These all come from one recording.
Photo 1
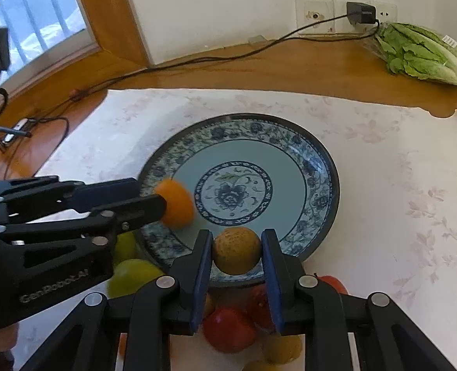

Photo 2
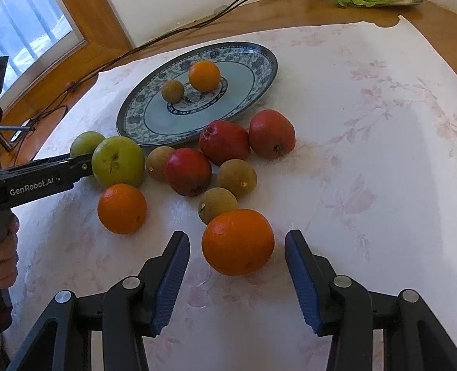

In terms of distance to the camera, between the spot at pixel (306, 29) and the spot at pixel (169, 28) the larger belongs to the spot at pixel (169, 28).
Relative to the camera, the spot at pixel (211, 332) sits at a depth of 115 mm.
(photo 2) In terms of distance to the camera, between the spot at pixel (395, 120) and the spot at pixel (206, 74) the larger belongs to the spot at pixel (206, 74).
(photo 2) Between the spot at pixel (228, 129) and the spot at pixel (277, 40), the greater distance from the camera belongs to the spot at pixel (277, 40).
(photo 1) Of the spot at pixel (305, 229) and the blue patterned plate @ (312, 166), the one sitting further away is the blue patterned plate @ (312, 166).
